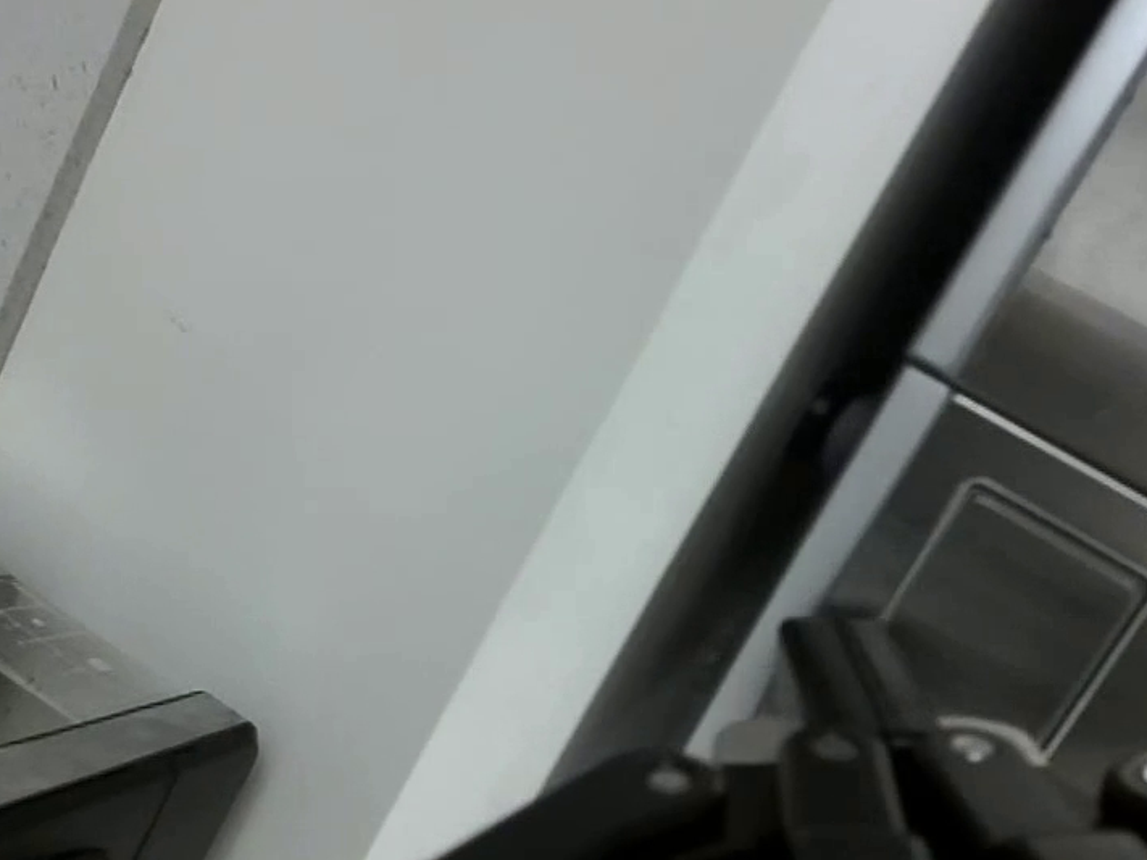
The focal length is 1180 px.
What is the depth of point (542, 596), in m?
0.18
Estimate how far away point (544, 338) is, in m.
0.55
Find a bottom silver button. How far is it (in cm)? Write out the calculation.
Pixel: (1013, 607)
Opposite edges: (918, 559), (1100, 678)
Span in the image = √((1100 - 918)² + (678 - 559)²) = 217 px
Actual span ≈ 3.1 cm
Depth = focal length × actual span / span in the image = 1180 × 3.1 / 217 = 16.9 cm
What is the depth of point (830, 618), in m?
0.16
